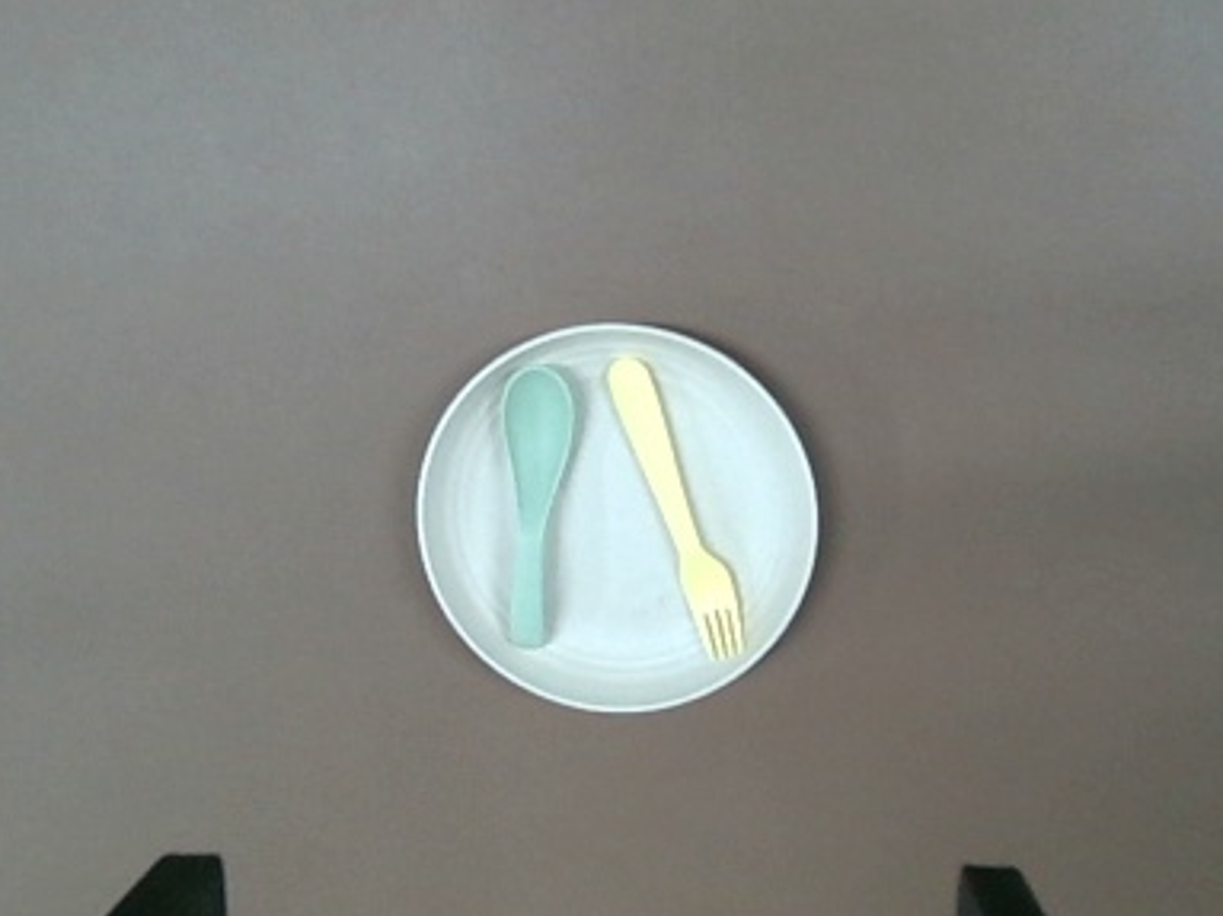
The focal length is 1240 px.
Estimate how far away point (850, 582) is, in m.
0.63
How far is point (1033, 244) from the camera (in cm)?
59.3
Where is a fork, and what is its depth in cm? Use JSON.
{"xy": [707, 582], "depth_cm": 63.3}
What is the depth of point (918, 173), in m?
0.59
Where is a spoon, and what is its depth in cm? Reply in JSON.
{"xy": [538, 394], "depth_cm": 61.3}
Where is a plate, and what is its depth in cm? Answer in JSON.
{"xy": [621, 649], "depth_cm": 64.7}
